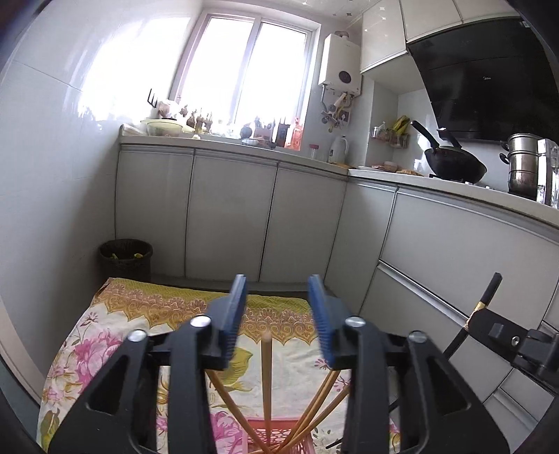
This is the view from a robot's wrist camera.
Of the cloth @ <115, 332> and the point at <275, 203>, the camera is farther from the point at <275, 203>.
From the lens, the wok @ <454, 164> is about 649 millimetres away.
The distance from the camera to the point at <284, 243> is 1142 millimetres.
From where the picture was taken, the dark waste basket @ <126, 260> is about 650 millimetres away.
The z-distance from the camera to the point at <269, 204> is 1060 millimetres.
